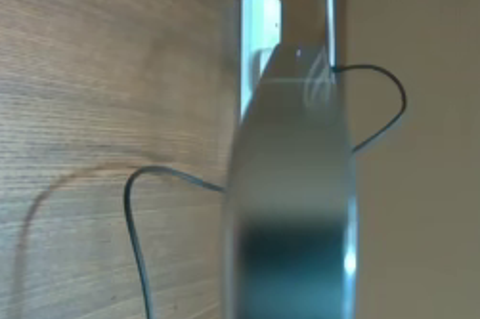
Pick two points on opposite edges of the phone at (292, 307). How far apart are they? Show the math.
True size: about 1.1 cm
Edges: (228, 307), (350, 307)
Size in the image = 350 - 228 = 122 px
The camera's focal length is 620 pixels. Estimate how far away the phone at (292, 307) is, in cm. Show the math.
Depth = focal length * true size / size in the image = 620 * 1.1 / 122 = 5.6 cm
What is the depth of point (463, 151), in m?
0.94
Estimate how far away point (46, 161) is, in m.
0.35
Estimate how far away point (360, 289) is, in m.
1.00
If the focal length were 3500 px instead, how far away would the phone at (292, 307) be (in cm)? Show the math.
Depth = focal length * true size / size in the image = 3500 * 1.1 / 122 = 31.6 cm
